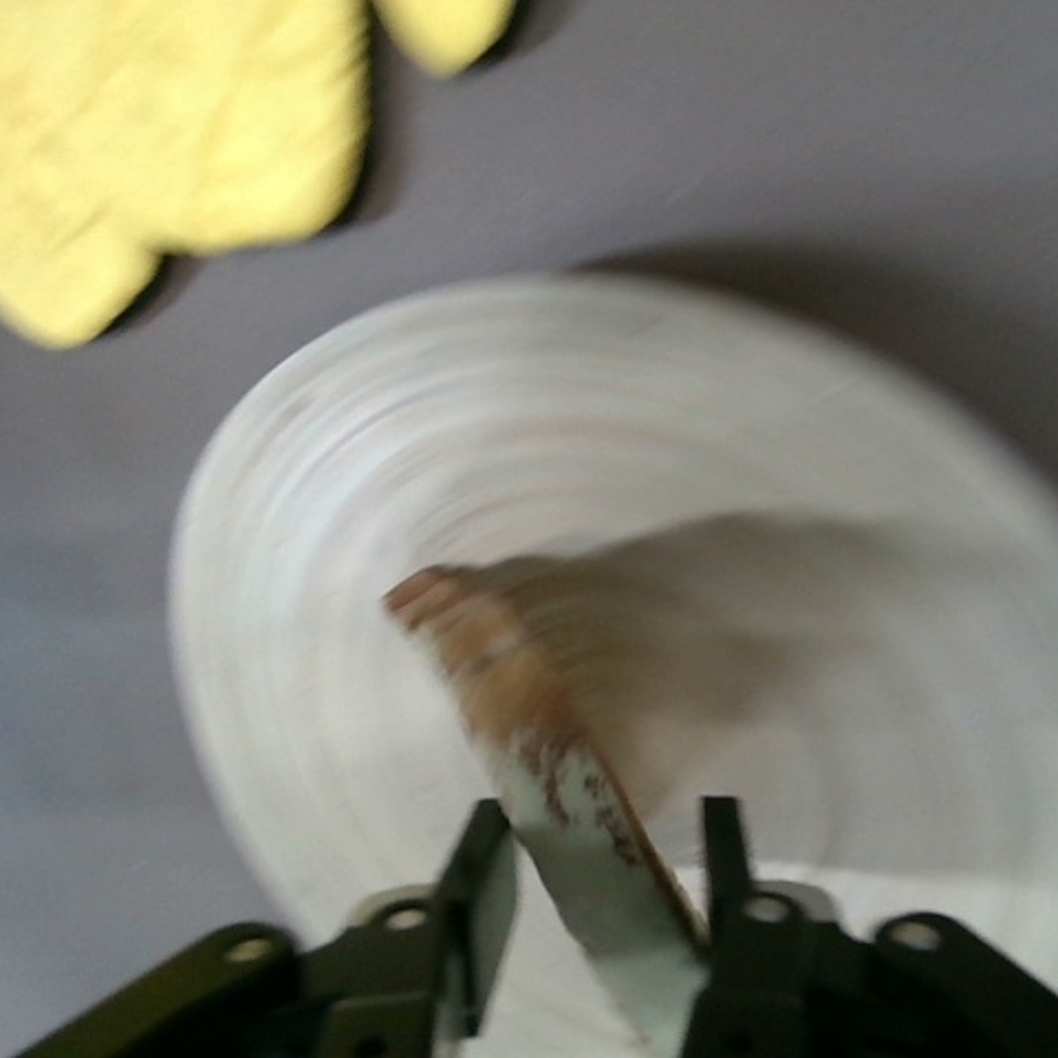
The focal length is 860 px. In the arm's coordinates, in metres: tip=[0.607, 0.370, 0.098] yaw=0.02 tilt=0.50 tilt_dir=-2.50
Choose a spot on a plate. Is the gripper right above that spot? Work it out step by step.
Plate: at (814, 600)
Where the gripper would land: (603, 842)
Error right in the image ≈ 0.017 m
Error up in the image ≈ 0.009 m
Image right, in the arm's axes = (cos(yaw), sin(yaw)) = (cos(0.02), sin(0.02)) = (1.000, 0.020)
Image up, in the arm's axes = (-sin(yaw), cos(yaw)) = (-0.020, 1.000)
Move = error right · image right + error up · image up = 0.017 · (1.000, 0.020) + 0.009 · (-0.020, 1.000) = (0.017, 0.009) m
Goal = tip + move = (0.607, 0.370) + (0.017, 0.009) = (0.624, 0.379) m
Distance to move = √(0.017² + 0.009²) = 0.019 m
Lined up (within 0.02 m)? 0.019 < 0.02, so yes
